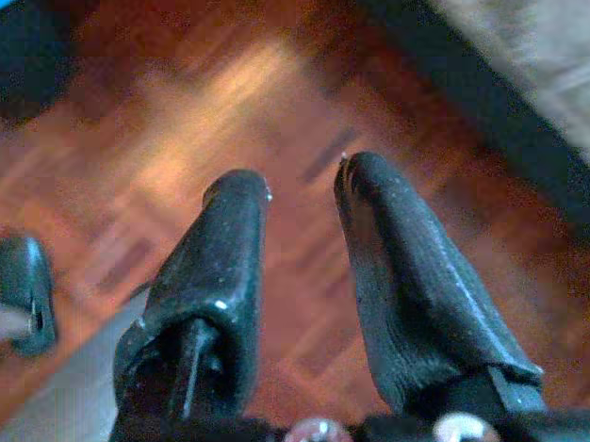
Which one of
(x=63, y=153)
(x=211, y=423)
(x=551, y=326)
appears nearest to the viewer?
(x=211, y=423)

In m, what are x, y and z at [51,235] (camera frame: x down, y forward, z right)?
(0.024, 0.619, -0.404)

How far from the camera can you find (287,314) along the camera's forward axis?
68.4 cm

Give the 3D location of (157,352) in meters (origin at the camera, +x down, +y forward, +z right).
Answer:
(0.022, 0.063, -0.023)

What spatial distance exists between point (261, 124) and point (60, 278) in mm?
425

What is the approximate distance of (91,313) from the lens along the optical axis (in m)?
0.64

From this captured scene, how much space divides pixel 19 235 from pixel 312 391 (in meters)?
0.58

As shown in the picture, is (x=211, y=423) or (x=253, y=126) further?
(x=253, y=126)

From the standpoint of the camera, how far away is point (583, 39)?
0.41 metres

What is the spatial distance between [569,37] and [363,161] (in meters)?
0.49

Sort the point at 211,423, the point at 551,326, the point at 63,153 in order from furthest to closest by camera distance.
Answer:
1. the point at 551,326
2. the point at 63,153
3. the point at 211,423

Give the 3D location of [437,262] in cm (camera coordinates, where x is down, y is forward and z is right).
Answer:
(0.7, 5.9, 2.3)

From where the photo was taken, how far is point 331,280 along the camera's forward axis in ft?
2.25

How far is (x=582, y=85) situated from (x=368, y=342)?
55.3 centimetres

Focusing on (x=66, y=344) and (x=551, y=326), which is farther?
(x=551, y=326)

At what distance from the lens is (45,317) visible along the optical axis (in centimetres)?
61.3

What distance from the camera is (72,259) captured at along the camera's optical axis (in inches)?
24.68

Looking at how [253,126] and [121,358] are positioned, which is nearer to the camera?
[121,358]

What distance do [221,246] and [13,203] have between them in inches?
27.87

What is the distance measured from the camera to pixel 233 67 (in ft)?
2.04

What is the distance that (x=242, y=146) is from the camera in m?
0.63

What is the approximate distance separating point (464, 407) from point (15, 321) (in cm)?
71.4

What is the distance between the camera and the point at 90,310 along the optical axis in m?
0.63
